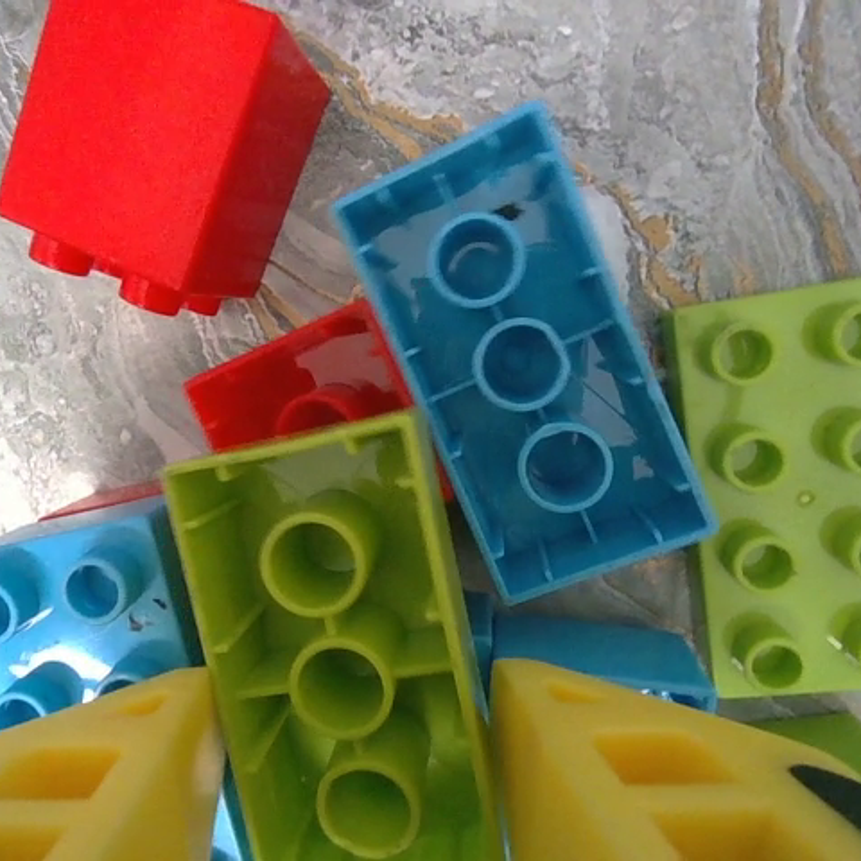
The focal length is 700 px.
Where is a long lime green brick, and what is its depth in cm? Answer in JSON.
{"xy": [313, 698], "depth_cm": 8.4}
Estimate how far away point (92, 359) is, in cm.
13.6
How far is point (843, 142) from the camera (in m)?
0.106
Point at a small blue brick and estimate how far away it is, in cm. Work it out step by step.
Pixel: (492, 291)
Opposite edges: (435, 152), (609, 569)
Span in pixels = sqrt((609 - 435)^2 + (569 - 152)^2) = 452 px
Actual span ≈ 6.3 cm
Depth = focal length * actual span / span in pixels = 700 * 6.3 / 452 = 9.8 cm
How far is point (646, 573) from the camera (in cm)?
12.2
